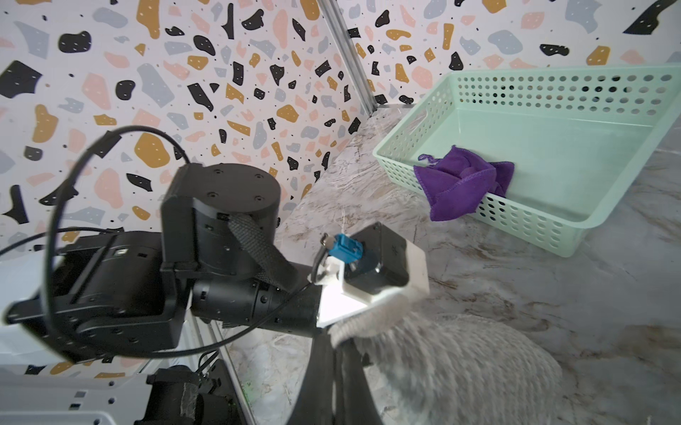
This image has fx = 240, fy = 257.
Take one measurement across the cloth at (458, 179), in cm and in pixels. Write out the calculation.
True size ~ 15.4 cm
Opposite edges: (424, 191), (510, 162)
Size in the image = sqrt((510 - 424)**2 + (191 - 162)**2) = 91 px
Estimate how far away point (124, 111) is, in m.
0.455
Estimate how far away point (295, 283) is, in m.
0.190
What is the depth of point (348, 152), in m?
0.680
